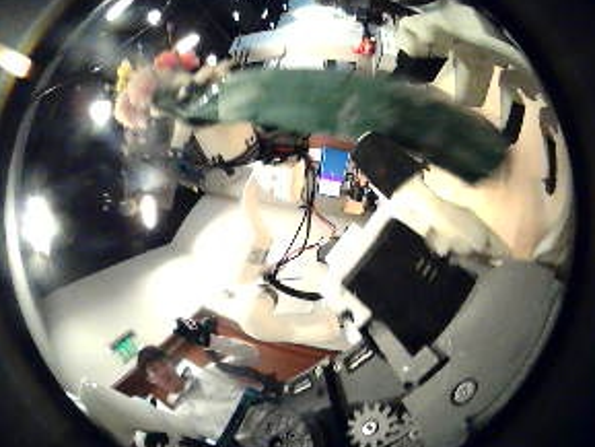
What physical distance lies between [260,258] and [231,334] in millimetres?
1504

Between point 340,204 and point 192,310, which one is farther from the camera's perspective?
point 340,204

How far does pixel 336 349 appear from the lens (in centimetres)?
130.1

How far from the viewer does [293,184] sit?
359mm

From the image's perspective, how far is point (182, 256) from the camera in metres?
2.06

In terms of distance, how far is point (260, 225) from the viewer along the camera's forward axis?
1.255ft

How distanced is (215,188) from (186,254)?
53.44 inches

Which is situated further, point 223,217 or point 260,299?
point 223,217

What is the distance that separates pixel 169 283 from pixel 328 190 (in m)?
2.50

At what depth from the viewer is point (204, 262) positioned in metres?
2.05

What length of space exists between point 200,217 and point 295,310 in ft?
9.33

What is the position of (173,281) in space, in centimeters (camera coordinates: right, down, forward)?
(-162.2, 79.2, 163.5)

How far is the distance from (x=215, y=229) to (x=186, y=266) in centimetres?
78.6

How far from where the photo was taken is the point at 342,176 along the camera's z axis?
1932 mm

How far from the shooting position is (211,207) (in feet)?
9.11

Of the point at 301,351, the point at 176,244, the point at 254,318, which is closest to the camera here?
the point at 254,318

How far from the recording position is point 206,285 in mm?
1764

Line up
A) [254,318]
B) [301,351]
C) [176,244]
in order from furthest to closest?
[176,244], [301,351], [254,318]

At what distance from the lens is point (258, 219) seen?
381 mm

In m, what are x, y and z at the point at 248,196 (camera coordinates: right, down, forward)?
(-0.121, -0.065, 0.368)

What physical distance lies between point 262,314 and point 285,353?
1382 millimetres

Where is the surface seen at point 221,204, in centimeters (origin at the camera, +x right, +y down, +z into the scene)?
(-148.2, -35.1, 281.6)
